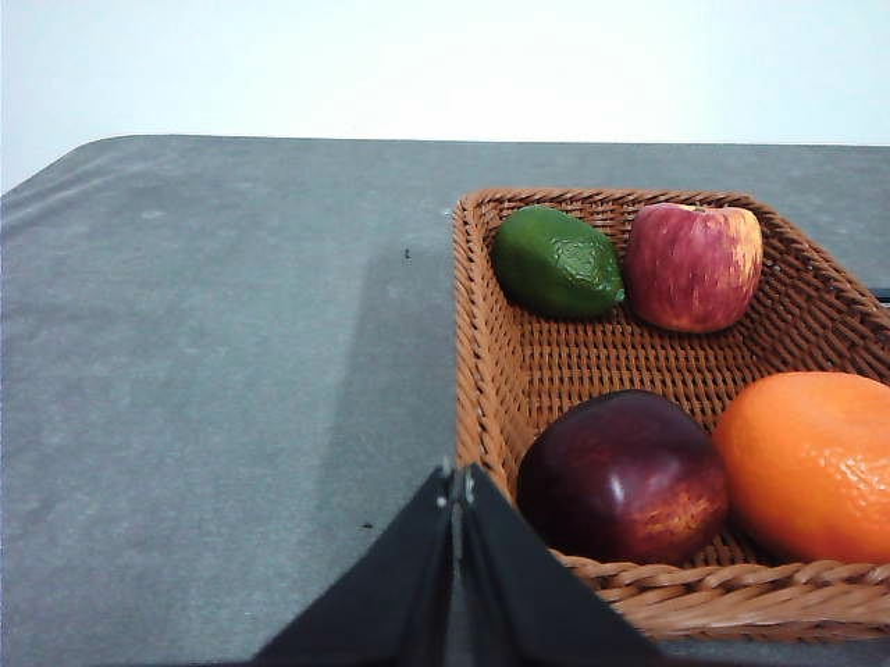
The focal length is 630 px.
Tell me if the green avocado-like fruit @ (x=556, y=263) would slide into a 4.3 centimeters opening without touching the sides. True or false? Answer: false
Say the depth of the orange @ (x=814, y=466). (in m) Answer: Around 0.204 meters.
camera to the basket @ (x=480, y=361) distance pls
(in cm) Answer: Roughly 24.5 centimeters.
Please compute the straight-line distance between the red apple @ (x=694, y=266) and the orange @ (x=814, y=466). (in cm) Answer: Around 14.4 centimeters.
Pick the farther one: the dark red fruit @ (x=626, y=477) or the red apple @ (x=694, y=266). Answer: The red apple, I'd say.
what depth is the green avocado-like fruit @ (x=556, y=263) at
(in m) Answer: Somewhere near 0.346 meters.
